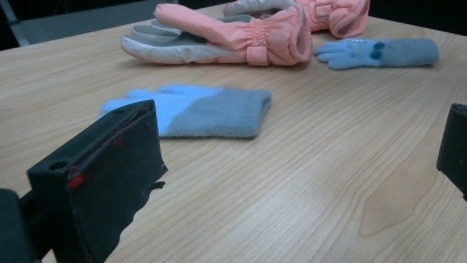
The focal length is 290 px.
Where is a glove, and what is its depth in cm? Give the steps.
Location: (350, 52)
Endpoints: (316, 55), (436, 50)
Size in the image = √((436 - 316)² + (55 - 50)²) = 120 px
Actual size ≈ 12.9 cm
Distance = focal length × actual size / size in the image = 290 × 12.9 / 120 = 31.2 cm
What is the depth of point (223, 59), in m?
0.314
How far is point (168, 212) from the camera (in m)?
0.158
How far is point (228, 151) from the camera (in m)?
0.201
